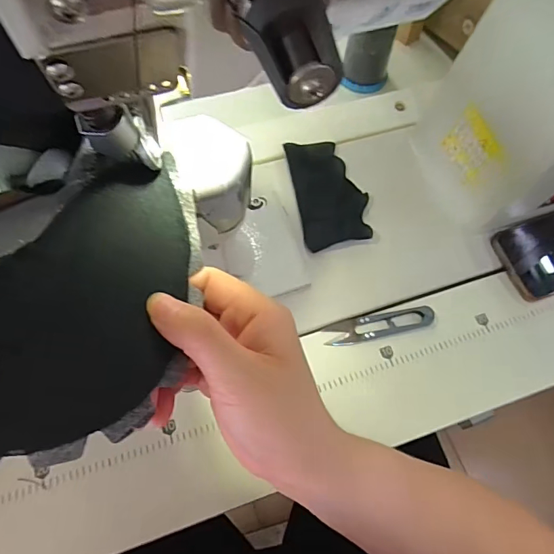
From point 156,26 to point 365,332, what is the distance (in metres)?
0.322

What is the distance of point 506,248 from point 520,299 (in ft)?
0.173

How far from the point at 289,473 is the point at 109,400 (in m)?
0.092

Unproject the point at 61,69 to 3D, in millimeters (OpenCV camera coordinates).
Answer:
(-67, -64, 139)

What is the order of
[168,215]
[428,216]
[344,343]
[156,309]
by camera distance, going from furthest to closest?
[428,216]
[344,343]
[168,215]
[156,309]

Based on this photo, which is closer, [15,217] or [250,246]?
[15,217]

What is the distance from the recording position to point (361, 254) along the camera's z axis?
0.436 m

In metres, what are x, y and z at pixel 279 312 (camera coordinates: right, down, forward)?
(0.001, 0.018, 0.228)

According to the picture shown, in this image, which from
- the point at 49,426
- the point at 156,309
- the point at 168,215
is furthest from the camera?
the point at 168,215

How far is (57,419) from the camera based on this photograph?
0.620 ft

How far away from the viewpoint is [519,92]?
34.3 centimetres

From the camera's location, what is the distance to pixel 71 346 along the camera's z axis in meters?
0.198

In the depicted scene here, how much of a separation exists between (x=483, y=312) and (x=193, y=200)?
309mm

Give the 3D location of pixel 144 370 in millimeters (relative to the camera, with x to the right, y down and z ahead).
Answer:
(-61, 43, 207)

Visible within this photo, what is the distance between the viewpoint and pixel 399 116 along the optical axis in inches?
19.41

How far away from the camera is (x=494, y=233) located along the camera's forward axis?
441 mm

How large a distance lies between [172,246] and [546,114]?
0.941 feet

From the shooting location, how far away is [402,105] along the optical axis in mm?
498

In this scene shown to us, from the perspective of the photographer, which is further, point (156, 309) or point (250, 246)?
point (250, 246)

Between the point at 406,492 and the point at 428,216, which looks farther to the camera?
the point at 428,216

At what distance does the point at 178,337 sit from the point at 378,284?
27.0cm

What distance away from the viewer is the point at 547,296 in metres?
0.426

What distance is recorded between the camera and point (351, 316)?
418mm
